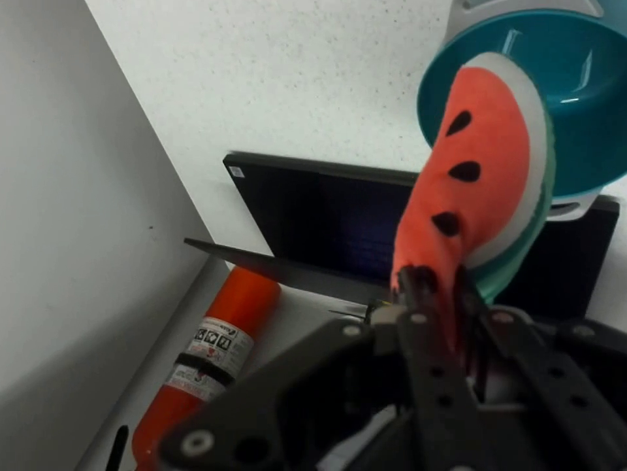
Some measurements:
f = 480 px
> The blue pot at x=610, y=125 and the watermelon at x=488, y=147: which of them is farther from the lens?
The blue pot
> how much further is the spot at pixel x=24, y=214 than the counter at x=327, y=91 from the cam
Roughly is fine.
119 millimetres
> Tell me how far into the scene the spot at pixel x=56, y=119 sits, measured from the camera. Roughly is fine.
506 millimetres
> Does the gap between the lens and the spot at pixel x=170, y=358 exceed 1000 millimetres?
No
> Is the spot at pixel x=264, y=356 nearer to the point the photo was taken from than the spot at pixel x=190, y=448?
No
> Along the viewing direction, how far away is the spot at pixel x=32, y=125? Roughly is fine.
485 millimetres
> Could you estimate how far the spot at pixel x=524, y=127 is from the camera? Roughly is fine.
166 millimetres
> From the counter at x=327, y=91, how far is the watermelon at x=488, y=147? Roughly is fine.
234 millimetres
